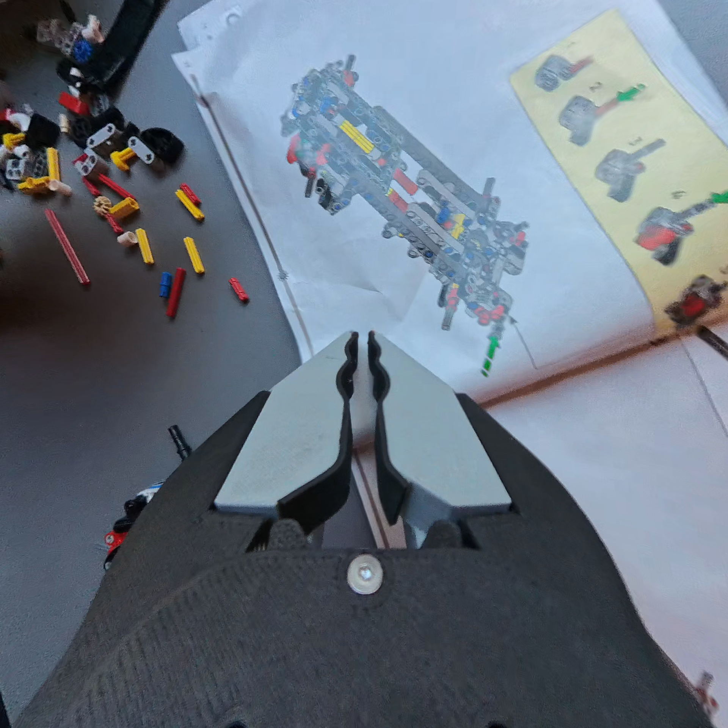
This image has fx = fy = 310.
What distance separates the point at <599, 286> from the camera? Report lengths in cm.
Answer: 13 centimetres
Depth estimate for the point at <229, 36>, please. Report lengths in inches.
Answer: 7 inches
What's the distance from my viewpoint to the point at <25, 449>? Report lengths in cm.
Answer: 23 centimetres
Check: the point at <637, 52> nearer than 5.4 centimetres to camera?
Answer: No
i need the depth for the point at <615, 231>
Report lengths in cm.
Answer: 13 centimetres
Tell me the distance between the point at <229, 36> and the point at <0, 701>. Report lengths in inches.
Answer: 20 inches
